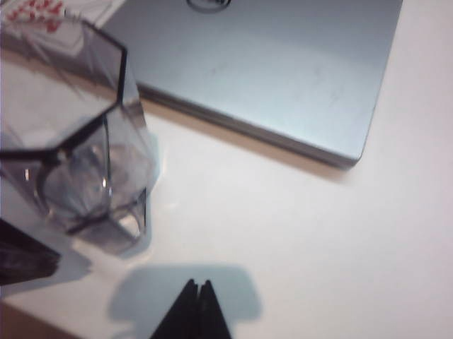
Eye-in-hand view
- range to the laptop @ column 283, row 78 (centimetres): 25
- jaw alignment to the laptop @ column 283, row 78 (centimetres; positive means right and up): 5, 1
